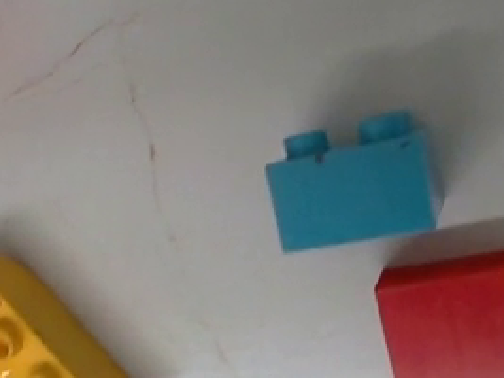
Along its longest axis, the light blue brick at (352, 189) measures 1.3 inches.
In the depth comparison of the yellow studded brick at (25, 373) and the light blue brick at (352, 189), the closer one is the light blue brick.
The real width of the light blue brick at (352, 189) is roughly 0.8 inches.
The yellow studded brick at (25, 373) and the light blue brick at (352, 189) are 4.1 inches apart.
The distance between the lens and the smooth-sided red brick at (461, 343) is 6.4 inches.
